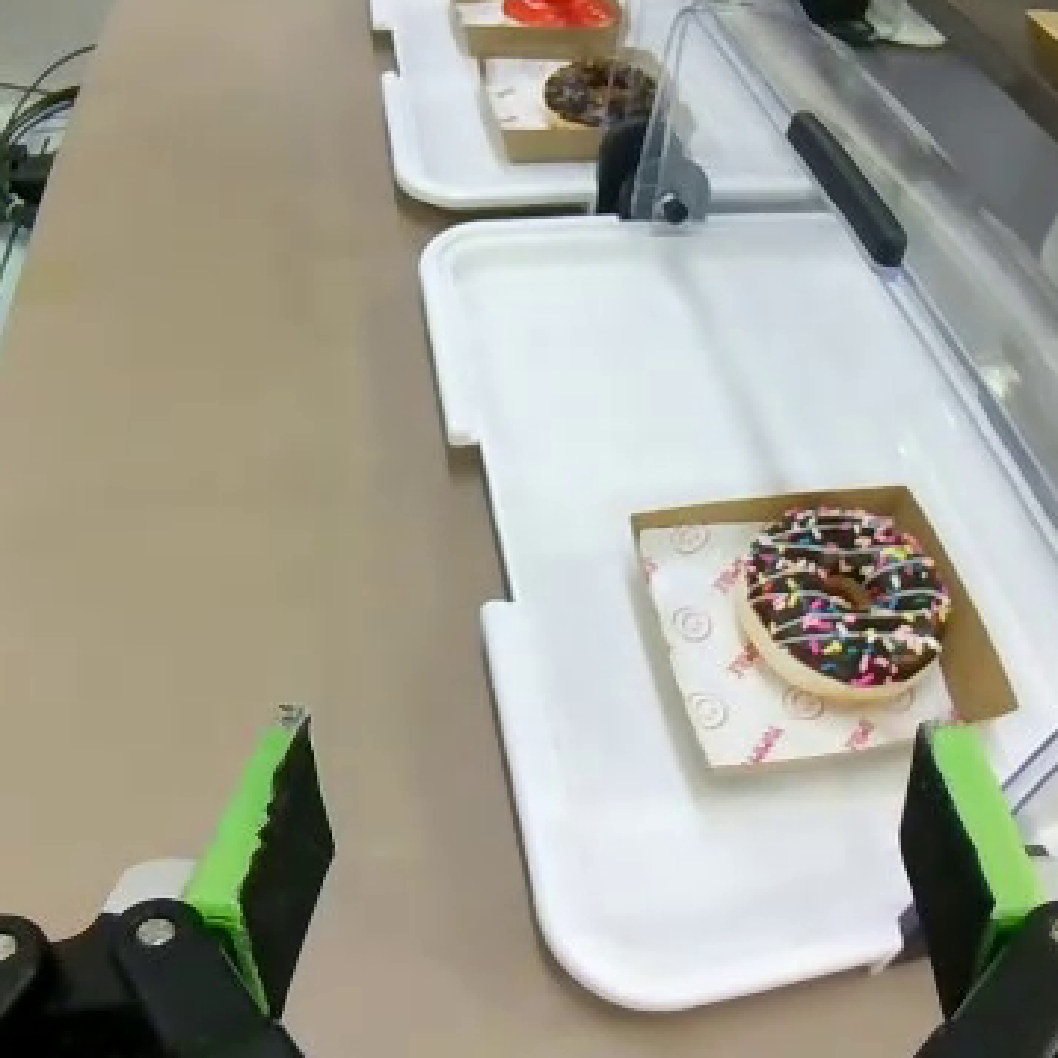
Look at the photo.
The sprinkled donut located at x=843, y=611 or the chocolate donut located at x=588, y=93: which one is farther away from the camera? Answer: chocolate donut
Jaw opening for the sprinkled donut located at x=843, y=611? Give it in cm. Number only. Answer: 9.1
